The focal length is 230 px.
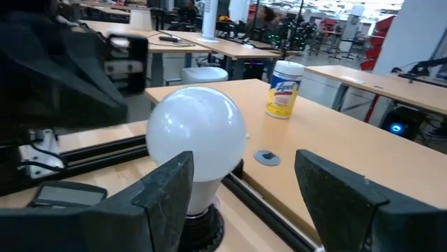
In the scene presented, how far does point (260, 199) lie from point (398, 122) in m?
2.228

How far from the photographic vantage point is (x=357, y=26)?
5.046m

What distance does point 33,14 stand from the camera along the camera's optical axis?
0.150m

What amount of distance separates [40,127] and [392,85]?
2336mm

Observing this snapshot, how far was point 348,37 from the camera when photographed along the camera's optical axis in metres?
5.176

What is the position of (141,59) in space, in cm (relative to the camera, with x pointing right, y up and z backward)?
(-7.8, 6.2, -21.8)

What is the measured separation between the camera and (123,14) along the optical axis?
127.83 inches

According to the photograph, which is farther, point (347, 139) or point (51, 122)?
point (347, 139)

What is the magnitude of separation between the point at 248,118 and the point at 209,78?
109.6 cm

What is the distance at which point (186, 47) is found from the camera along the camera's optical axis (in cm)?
200.4

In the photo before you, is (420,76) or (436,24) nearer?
(420,76)

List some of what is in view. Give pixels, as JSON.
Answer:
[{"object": "globe", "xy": [196, 141]}]

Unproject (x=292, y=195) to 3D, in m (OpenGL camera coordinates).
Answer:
(0.157, -0.160, -0.501)

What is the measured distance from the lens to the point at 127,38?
0.664 feet

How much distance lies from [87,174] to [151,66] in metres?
1.612

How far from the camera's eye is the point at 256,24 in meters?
3.635

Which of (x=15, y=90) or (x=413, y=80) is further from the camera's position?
(x=413, y=80)

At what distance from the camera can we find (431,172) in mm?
663
